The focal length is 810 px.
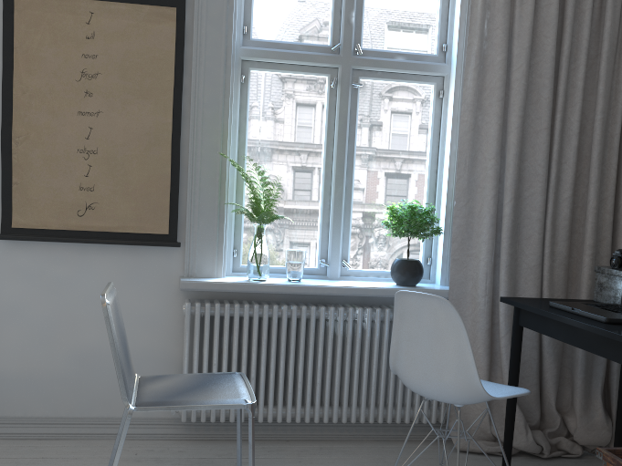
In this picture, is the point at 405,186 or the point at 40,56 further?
the point at 405,186

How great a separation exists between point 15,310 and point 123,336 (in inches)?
39.0

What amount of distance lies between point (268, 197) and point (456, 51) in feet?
3.74

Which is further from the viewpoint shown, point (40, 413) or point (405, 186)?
point (405, 186)

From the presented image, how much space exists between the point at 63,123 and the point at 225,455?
160 cm

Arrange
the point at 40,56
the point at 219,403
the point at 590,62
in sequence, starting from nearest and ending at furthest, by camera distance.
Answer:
1. the point at 219,403
2. the point at 40,56
3. the point at 590,62

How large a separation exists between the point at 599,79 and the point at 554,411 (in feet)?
4.98

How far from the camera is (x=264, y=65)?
12.5ft

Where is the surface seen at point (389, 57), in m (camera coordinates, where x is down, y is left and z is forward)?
(-0.83, -0.37, 3.90)

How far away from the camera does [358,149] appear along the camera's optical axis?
3.92 meters

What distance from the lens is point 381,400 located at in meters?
3.73

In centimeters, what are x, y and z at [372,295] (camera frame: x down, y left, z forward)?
(29, -28, 366)

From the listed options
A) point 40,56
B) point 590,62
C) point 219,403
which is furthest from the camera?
point 590,62

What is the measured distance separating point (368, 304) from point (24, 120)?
175 centimetres

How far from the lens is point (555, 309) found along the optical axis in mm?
3129

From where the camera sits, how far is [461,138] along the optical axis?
365 cm

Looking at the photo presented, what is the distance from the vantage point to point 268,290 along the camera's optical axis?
356cm

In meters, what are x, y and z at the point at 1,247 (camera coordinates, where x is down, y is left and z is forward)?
(0.06, 1.36, 3.54)

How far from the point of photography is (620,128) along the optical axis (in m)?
3.74

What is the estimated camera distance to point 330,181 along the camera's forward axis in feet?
12.7

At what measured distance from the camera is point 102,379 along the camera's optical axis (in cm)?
364

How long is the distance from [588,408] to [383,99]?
68.1 inches
